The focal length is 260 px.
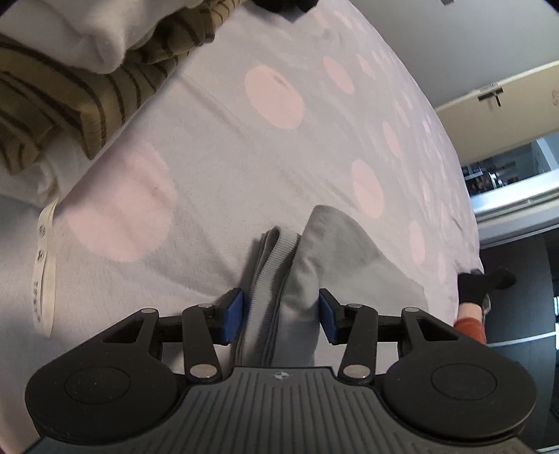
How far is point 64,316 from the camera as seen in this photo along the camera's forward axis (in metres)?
0.09

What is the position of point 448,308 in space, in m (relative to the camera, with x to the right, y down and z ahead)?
(0.358, 0.156, 0.462)

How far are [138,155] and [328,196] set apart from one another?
0.17m

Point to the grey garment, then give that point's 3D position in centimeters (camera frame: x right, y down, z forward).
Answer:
[307, 265], at (1.6, 1.8, 15.0)

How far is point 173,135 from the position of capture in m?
0.15

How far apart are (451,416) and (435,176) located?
2.266 feet

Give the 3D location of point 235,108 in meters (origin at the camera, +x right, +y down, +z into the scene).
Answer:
(-0.035, -0.099, 0.187)

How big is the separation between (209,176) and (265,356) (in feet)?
0.37

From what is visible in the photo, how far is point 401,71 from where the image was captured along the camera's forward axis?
2.548ft

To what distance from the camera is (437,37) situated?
1161mm

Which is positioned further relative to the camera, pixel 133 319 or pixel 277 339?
pixel 277 339

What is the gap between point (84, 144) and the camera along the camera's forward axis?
74 mm

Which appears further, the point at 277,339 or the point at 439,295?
the point at 439,295

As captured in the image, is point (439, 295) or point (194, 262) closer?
point (194, 262)

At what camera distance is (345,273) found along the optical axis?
0.19 metres

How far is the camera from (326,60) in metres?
0.32

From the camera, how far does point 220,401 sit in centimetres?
5.0

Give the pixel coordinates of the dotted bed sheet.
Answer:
(217,168)

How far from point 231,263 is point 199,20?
13.1cm
